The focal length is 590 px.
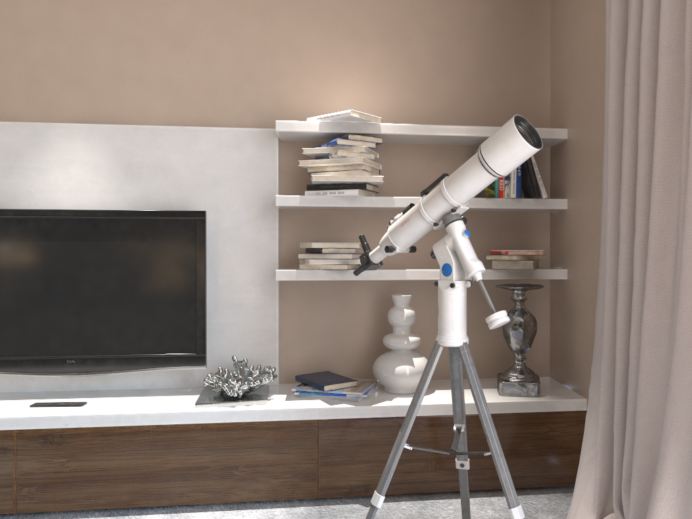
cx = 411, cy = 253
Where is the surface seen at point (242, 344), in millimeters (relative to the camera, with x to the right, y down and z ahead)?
(-783, 425, 2762)

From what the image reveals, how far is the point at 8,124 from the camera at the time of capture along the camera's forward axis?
2.63 m

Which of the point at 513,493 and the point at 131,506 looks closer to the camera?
the point at 513,493

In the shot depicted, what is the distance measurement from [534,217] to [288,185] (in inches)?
48.2

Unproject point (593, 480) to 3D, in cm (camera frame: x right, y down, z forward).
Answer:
(62, 77, 201)

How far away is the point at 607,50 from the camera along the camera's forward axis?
2125 mm

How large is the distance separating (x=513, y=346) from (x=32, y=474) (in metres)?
1.99

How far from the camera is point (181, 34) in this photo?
2.76m

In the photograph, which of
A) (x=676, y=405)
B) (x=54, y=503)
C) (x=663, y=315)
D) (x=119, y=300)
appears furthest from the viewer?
(x=119, y=300)

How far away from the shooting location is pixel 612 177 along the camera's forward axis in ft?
6.49

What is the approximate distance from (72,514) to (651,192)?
239cm

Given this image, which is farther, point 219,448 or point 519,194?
point 519,194

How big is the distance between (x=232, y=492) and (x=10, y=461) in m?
0.83

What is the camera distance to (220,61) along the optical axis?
2.78 metres

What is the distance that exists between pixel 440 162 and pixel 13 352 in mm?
2061

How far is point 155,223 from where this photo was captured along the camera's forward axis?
2578 mm

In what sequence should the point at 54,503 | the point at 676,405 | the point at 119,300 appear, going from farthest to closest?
the point at 119,300, the point at 54,503, the point at 676,405

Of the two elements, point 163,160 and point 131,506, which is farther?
point 163,160

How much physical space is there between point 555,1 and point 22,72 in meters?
2.51

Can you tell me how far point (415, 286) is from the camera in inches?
114

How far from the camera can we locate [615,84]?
6.50ft

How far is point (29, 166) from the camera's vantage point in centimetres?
264

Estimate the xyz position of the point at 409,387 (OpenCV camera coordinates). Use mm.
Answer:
(-7, 589, 2612)
